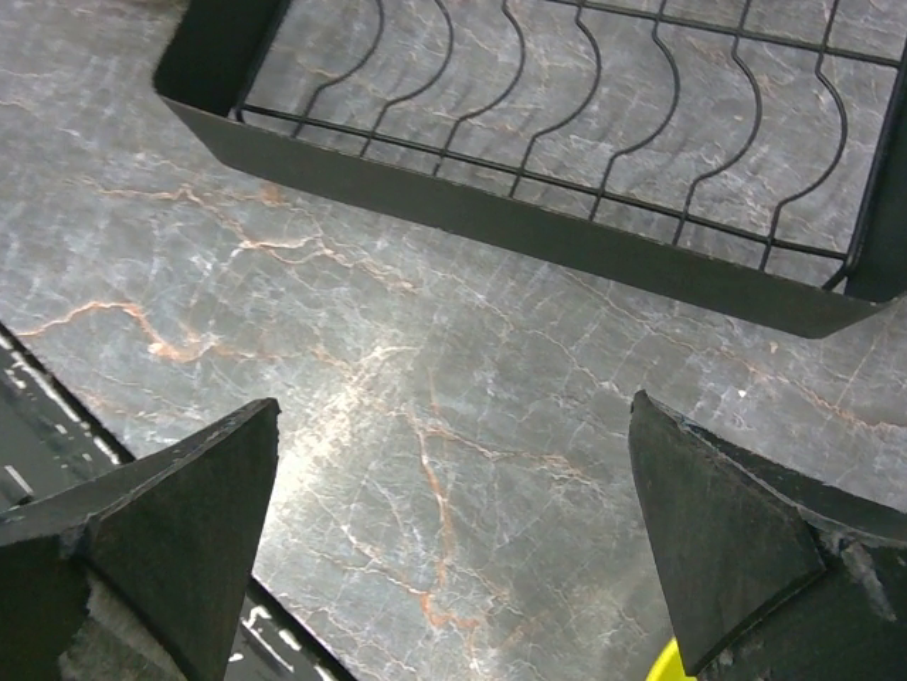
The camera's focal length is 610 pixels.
the black dish rack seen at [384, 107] distance along gripper axis	203 millimetres
the black dish rack offset from gripper (L/R)	left by 36 millimetres
